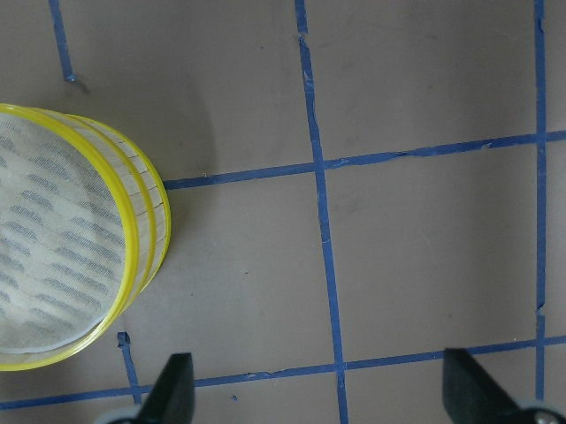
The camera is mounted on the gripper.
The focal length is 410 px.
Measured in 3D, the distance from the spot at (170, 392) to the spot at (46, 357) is 0.319m.
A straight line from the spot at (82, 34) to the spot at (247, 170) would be 0.212m long.
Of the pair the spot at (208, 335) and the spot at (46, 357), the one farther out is the spot at (208, 335).
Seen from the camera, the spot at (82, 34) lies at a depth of 0.411m.
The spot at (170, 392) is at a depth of 0.117m.
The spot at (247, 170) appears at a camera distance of 0.439m.
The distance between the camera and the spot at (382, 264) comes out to 0.459m.
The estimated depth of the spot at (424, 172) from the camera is 0.436m.
